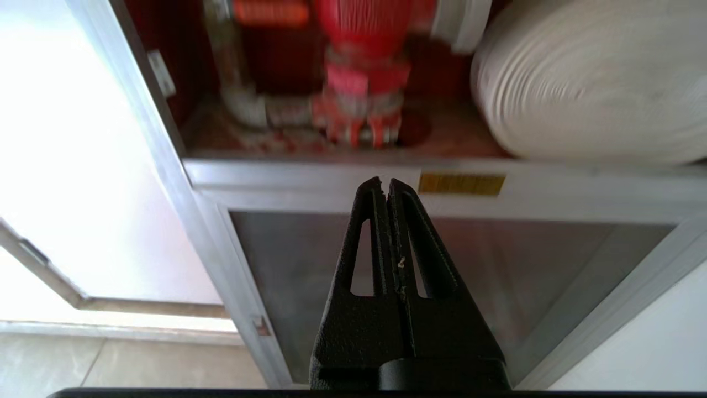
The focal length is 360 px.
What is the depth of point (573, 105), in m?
0.373
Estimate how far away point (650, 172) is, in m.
0.386
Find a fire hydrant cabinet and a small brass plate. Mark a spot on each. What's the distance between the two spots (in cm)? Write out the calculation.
Fire hydrant cabinet: at (309, 177), depth ~ 40.7 cm
Small brass plate: at (462, 184), depth ~ 40.1 cm
Difference across the image ~ 17.2 cm
Depth difference = 40.7 - 40.1 = 0.6 cm
Total distance = sqrt(difference across the image**2 + depth difference**2) = sqrt(17.2**2 + 0.6**2) = 17.2 cm
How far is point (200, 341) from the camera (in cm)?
120.6
